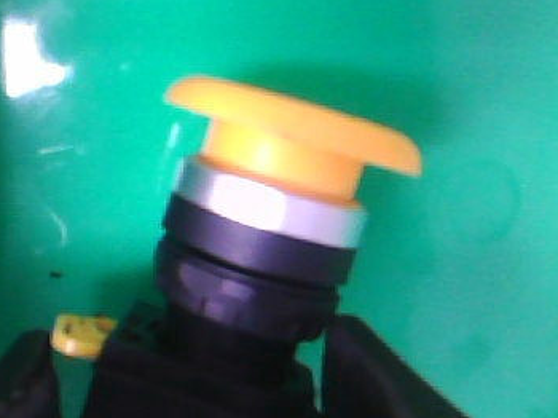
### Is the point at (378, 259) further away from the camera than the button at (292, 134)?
yes

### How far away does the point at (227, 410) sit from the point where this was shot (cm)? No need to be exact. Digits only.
10

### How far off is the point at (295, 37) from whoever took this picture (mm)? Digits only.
129

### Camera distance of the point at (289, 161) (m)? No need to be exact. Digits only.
0.10

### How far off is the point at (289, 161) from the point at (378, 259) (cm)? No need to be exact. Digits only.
4

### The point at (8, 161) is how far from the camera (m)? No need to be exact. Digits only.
0.12

